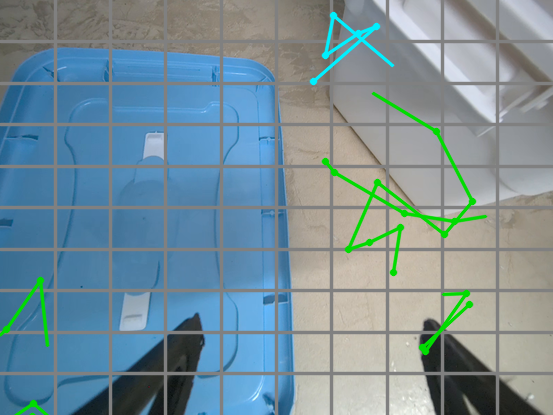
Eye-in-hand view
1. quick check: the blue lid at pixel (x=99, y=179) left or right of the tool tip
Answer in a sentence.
To reach the blue lid at pixel (x=99, y=179), the hand has to go left.
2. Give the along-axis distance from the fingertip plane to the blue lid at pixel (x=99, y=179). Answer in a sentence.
Counting only the direction the gripper points, the blue lid at pixel (x=99, y=179) is ahead of the jaw tips by 0.137m.
